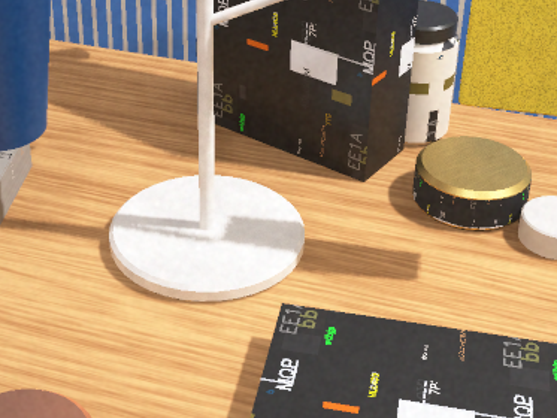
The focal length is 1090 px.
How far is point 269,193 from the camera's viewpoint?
81.8 centimetres

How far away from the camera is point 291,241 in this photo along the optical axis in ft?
2.526

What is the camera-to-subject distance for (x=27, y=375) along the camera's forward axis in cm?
67.1

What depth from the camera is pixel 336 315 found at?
0.683 m

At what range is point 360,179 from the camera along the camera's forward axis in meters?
0.859

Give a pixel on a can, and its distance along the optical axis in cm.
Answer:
(471, 182), 79.9 cm

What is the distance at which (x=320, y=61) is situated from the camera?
2.714ft

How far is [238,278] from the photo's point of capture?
2.407 feet
